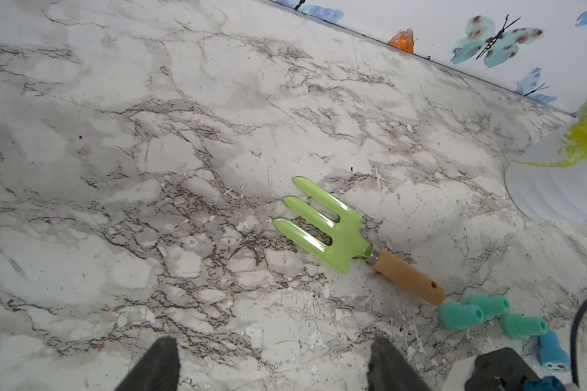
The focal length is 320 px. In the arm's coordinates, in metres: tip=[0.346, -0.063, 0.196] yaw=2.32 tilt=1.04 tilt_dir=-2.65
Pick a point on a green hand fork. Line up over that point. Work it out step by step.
Green hand fork: pixel (349, 247)
Going straight down, the gripper lands at: (176, 358)
Error right in the picture ≈ 0.162 m
Error up in the picture ≈ 0.094 m
Picture right, in the arm's axes = (cos(yaw), sin(yaw)) = (cos(2.32), sin(2.32)) = (-0.681, 0.732)
Picture up, in the arm's axes = (-sin(yaw), cos(yaw)) = (-0.732, -0.681)
Move = error right * picture right + error up * picture up = 0.162 * (-0.681, 0.732) + 0.094 * (-0.732, -0.681) = (-0.179, 0.055) m
Target = tip + move = (0.346, -0.063) + (-0.179, 0.055) = (0.167, -0.008) m
Distance to move = sqrt((-0.179)^2 + 0.055^2) = 0.187 m
Lined up already (within 0.02 m)? 0.187 >= 0.02, so no
